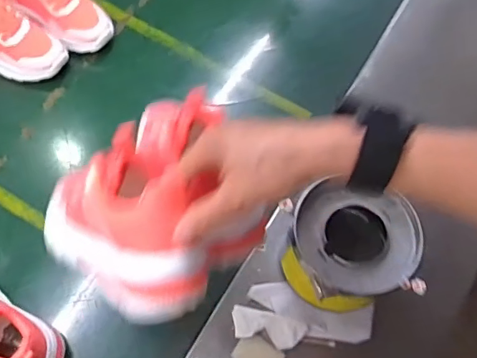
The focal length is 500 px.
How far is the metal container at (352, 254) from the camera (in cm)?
57.9
